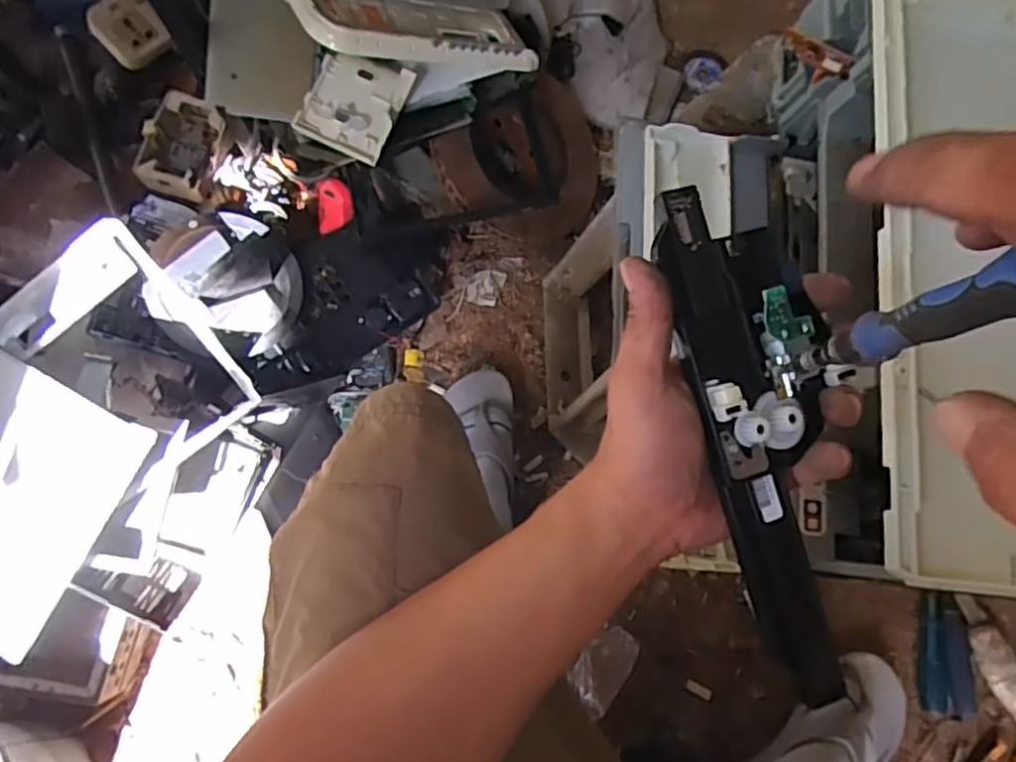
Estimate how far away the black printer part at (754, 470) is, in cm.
28.7
